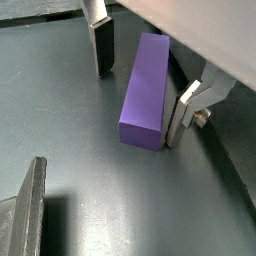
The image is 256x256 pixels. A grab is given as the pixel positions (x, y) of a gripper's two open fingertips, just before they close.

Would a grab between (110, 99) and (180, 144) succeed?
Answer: Yes

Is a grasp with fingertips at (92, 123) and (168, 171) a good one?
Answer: No

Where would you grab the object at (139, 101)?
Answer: [[121, 82], [176, 94]]

